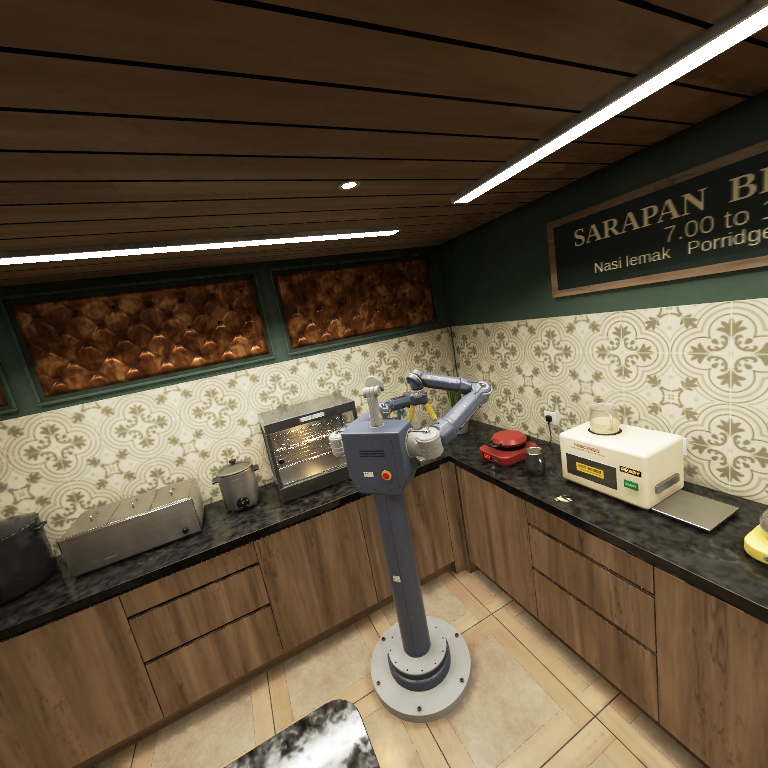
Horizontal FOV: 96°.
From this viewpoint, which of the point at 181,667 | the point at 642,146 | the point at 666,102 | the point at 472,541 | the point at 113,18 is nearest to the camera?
the point at 113,18

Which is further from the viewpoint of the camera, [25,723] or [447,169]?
[25,723]

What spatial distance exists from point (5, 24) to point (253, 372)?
1869 millimetres

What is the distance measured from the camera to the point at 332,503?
6.510ft

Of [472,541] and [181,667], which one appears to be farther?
[472,541]

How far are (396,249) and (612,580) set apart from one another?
7.709 feet

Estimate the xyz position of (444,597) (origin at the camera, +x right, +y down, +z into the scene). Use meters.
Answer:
(0.400, 1.412, 2.277)

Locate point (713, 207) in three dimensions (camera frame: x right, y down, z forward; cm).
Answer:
(121.2, -64.9, 126.6)

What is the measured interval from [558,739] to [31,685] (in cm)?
227.6

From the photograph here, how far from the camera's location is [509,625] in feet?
6.569

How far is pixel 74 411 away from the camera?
190.1 cm

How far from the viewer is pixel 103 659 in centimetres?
159.4

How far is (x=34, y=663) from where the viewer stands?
4.882ft

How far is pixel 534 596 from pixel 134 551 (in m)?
2.124

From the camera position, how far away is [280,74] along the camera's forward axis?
0.668m

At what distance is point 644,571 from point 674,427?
682 mm

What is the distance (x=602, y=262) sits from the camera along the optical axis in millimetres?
1662

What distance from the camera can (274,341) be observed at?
231.3 cm

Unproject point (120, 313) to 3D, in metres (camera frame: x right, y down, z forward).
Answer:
(-1.476, -0.395, 1.928)

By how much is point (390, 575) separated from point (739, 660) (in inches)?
49.31

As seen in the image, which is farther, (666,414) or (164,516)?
(164,516)

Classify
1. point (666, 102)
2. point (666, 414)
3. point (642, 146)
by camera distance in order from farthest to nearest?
point (666, 414) → point (642, 146) → point (666, 102)

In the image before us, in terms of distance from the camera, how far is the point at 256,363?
2.278 meters
